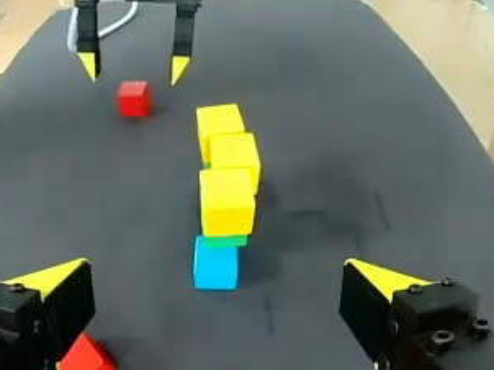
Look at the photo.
If a scanner moves across this frame left to right, which of the red cube at x=85, y=367 or the yellow cube at x=228, y=200 gets scanned earlier? the red cube
Which side of the red cube at x=85, y=367 would I tap, right or left as seen in the image, to move it farther from the end blue cube at x=213, y=262? right
